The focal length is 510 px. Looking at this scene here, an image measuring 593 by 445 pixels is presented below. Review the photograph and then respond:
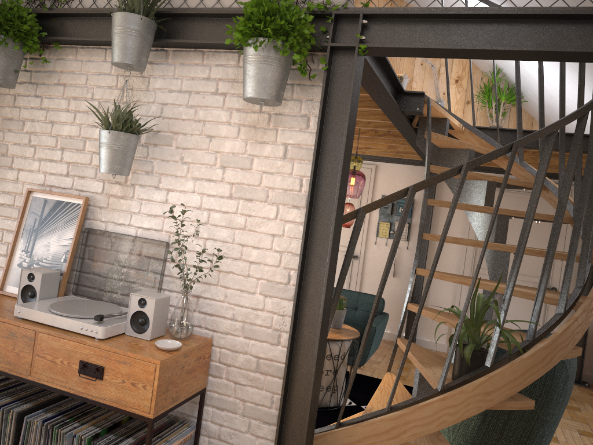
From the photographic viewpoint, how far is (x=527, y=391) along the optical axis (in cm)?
323

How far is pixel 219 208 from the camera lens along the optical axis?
8.14 feet

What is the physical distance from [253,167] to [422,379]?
1.46 metres

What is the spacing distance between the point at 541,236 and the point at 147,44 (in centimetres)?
546

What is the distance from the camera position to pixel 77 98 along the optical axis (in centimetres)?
281

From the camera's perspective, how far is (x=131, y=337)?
228 cm

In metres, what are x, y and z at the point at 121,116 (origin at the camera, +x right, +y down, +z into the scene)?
(-0.86, -0.41, 2.52)

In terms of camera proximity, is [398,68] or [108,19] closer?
[108,19]

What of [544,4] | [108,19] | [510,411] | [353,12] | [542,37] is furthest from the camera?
[544,4]

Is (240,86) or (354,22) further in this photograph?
(240,86)

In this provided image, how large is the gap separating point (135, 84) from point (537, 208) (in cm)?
531

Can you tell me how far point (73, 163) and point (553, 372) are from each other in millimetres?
3152

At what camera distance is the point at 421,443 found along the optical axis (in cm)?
231

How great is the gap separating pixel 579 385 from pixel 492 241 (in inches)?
145

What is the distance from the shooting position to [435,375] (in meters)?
2.59

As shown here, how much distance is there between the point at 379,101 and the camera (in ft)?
10.5

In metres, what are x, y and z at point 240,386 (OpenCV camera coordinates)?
(-0.26, 0.87, 2.40)

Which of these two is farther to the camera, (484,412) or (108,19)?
(484,412)

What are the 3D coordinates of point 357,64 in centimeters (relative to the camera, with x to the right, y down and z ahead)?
(26, -59, 221)

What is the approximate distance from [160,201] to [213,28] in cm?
89

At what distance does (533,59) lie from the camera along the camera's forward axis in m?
2.06

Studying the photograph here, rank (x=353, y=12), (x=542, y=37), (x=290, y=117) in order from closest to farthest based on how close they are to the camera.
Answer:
(x=542, y=37) → (x=353, y=12) → (x=290, y=117)

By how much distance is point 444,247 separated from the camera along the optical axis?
6.67 m
